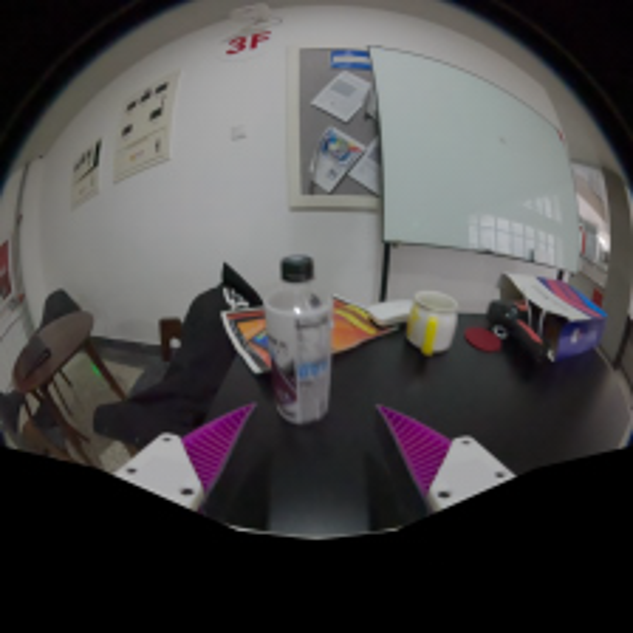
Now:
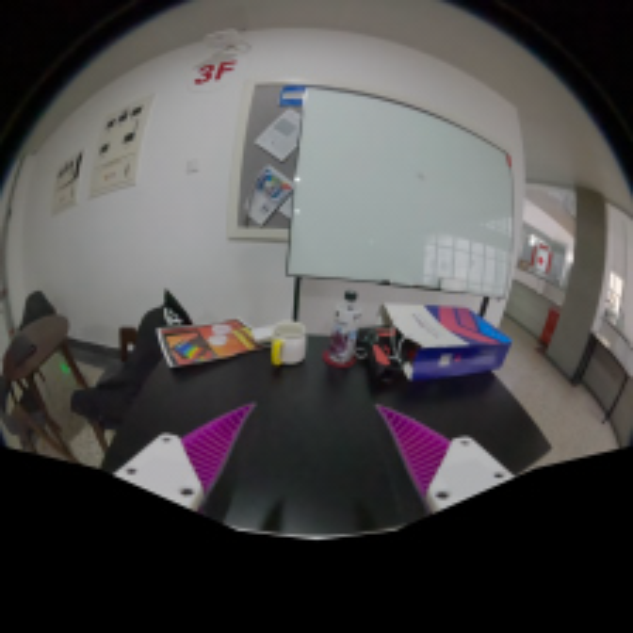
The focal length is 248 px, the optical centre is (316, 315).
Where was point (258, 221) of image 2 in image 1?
[325, 188]
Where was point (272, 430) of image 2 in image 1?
hidden
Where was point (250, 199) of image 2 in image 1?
[315, 162]
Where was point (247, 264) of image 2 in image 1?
[314, 238]
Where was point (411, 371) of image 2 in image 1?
[551, 350]
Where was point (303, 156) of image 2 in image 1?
[385, 108]
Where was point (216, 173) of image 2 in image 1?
[268, 138]
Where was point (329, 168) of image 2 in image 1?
[415, 121]
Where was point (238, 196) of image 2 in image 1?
[299, 160]
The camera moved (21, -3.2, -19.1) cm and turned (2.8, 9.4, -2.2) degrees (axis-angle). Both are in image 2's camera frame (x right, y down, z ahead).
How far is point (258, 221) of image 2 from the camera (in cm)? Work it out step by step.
In image 1: (325, 188)
Lens distortion: too large to triangulate
Depth ≈ 128.1 cm
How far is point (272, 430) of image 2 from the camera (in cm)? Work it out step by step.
In image 1: hidden, so can't triangulate
Depth ≈ 41.8 cm
